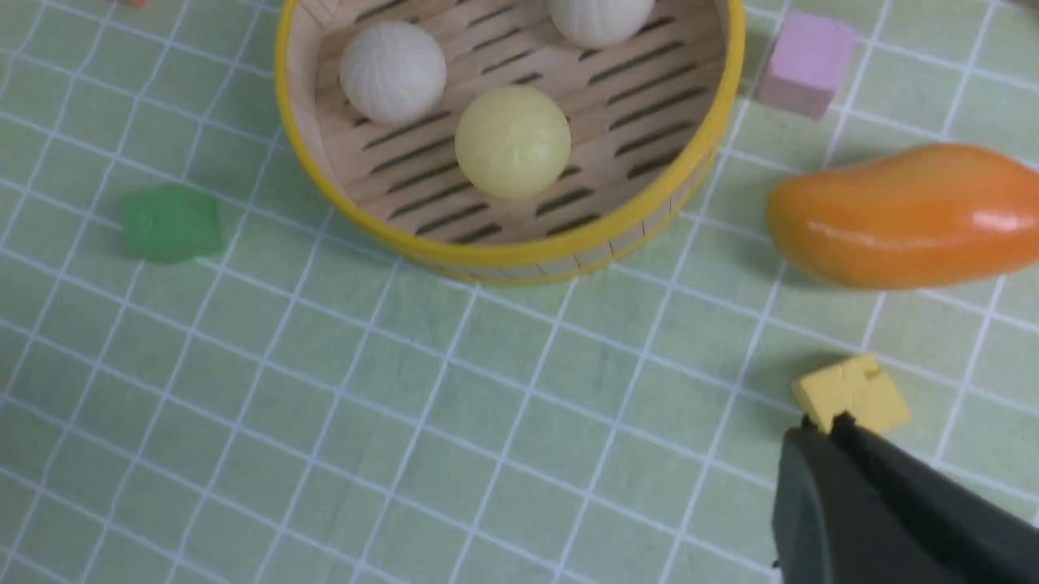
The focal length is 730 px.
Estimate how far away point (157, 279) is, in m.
0.427
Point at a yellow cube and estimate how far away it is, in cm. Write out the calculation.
Position in the image: (849, 388)
Edge pixels: (810, 417), (894, 384)
Size in the image = sqrt((894 - 810)^2 + (417 - 384)^2) = 90 px
True size: about 3.8 cm
Depth = focal length * true size / size in the image = 730 * 3.8 / 90 = 30.8 cm
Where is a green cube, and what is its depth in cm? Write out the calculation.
Position in the image: (171, 217)
Edge pixels: (165, 185), (176, 262)
Size in the image = sqrt((176 - 165)^2 + (262 - 185)^2) = 78 px
True size: about 4.5 cm
Depth = focal length * true size / size in the image = 730 * 4.5 / 78 = 42.1 cm
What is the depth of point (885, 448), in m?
0.100
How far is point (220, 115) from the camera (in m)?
0.434
